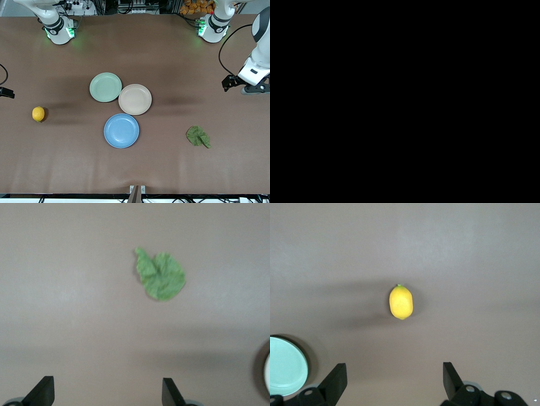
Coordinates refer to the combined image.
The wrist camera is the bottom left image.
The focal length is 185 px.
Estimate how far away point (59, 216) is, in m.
0.468
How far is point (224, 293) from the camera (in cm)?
45.7
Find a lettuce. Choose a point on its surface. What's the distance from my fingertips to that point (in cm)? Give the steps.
Where the fingertips would meet: pixel (108, 386), depth ≈ 16.4 cm
Lettuce: pixel (160, 274), depth ≈ 45.8 cm
Forward = object depth − fingertip depth = 45.8 − 16.4 = 29.4 cm
Right of the fingertips ≈ 11.1 cm
Down from the fingertips ≈ -16.9 cm
Straight-line distance = √(forward² + right² + down²) = √(29.4² + 11.1² + (-16.9)²) = 35.7 cm
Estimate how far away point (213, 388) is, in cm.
47.1
